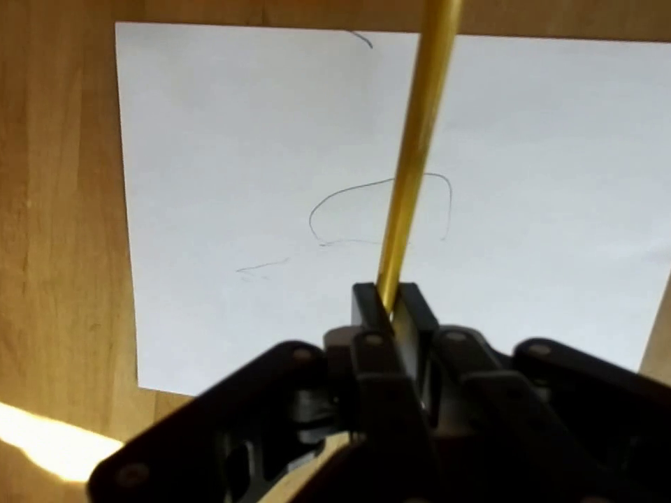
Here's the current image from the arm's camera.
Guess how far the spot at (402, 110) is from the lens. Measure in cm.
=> The camera is 24.7 centimetres from the spot at (402, 110).
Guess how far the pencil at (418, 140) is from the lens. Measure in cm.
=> The camera is 13.2 centimetres from the pencil at (418, 140).
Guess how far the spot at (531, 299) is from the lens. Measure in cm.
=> The camera is 26.7 centimetres from the spot at (531, 299).
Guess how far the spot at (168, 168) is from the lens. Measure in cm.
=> The camera is 27.6 centimetres from the spot at (168, 168).
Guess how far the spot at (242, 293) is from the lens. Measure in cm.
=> The camera is 29.3 centimetres from the spot at (242, 293).
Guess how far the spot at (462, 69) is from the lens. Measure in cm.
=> The camera is 23.8 centimetres from the spot at (462, 69).
